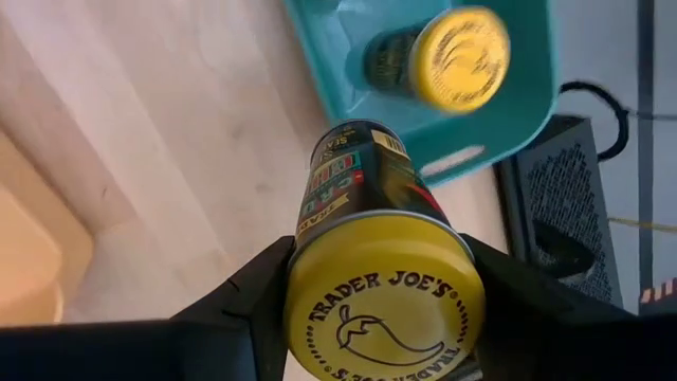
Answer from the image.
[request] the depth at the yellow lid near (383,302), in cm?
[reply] ~8 cm
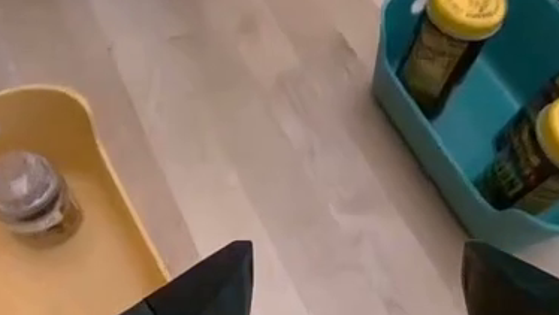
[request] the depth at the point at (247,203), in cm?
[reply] ~34 cm
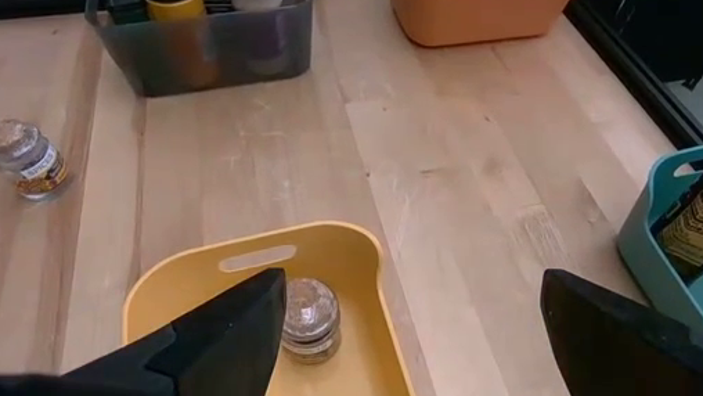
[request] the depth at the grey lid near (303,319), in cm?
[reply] ~26 cm
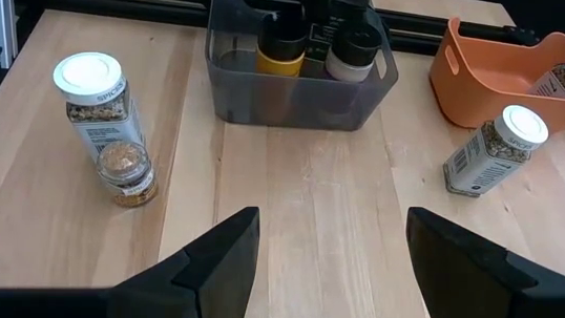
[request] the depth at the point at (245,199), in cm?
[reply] ~33 cm
